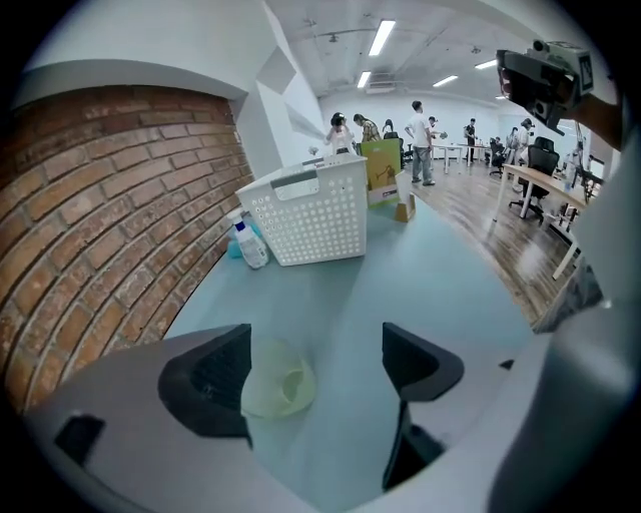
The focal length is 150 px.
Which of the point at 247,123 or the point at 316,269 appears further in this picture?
the point at 247,123

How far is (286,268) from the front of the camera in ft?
1.26

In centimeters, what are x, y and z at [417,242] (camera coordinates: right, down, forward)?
(24.4, -2.8, 34.5)

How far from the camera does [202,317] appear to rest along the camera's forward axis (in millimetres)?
304

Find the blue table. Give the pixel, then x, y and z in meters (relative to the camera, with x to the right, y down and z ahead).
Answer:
[422,270], at (0.209, 0.033, 0.278)

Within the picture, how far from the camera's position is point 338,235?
315 mm

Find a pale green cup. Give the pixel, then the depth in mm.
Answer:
(278, 377), 184 mm

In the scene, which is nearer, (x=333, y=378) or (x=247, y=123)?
(x=333, y=378)

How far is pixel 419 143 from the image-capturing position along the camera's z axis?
2368 millimetres

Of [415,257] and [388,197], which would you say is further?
[388,197]

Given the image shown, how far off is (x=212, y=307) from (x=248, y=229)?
0.720ft

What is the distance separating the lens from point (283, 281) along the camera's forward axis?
1.145 ft

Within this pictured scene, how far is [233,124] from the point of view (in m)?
0.59

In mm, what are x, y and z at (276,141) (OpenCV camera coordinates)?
(-234, -599, 678)

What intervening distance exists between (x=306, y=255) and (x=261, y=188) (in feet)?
0.59

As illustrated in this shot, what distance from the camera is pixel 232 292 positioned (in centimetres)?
35.5

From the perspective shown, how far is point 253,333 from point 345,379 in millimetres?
181

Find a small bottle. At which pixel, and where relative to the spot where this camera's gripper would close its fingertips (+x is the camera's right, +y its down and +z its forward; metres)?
(248, 244), offset (-0.188, -0.076, 0.246)

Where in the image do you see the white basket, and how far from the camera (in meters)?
(310, 216), 0.286 meters

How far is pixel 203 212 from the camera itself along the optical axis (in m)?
0.46

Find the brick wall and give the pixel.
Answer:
(109, 220)

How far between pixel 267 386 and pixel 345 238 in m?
0.30
